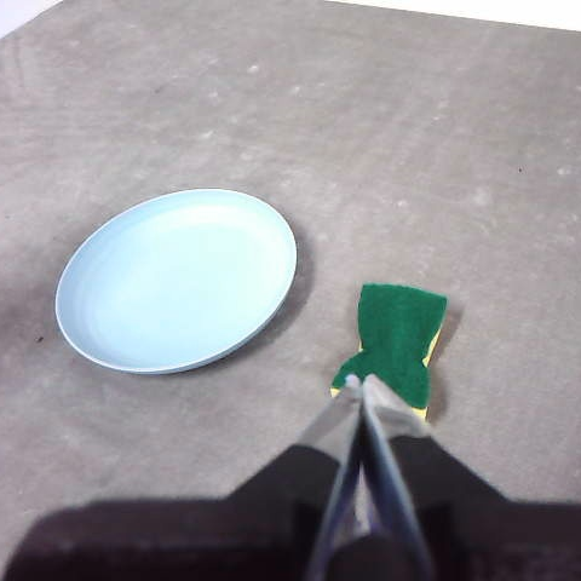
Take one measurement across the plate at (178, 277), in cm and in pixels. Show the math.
Actual size ≈ 20.1 cm
Edges: (57, 322), (295, 243)
Apparent size = √((295 − 57)² + (322 − 243)²) = 251 px
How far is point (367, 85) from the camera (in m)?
0.67
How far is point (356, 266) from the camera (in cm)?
48.4
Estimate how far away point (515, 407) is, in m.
0.39
